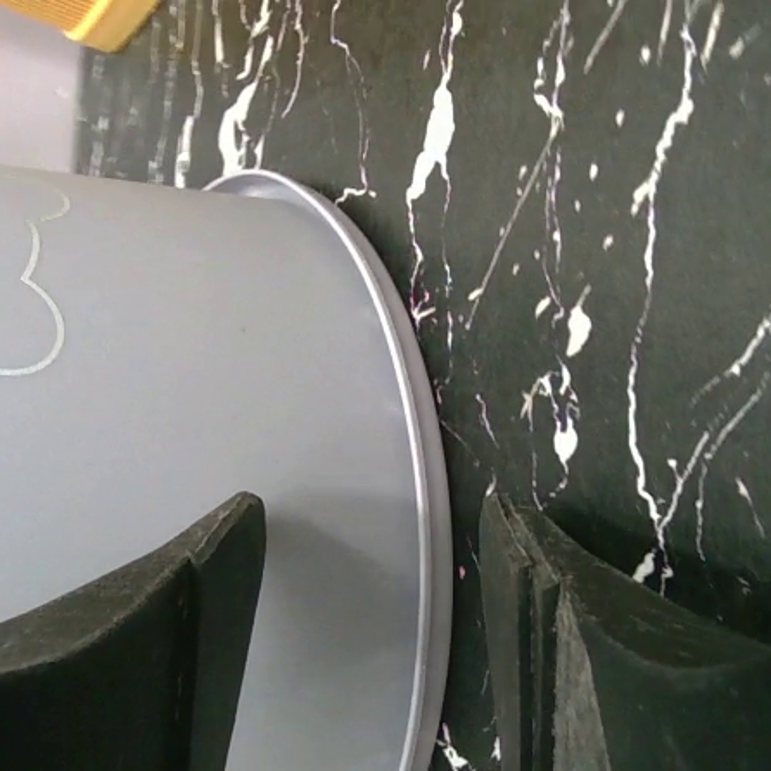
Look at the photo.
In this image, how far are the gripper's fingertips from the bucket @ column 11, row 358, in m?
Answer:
About 0.07 m.
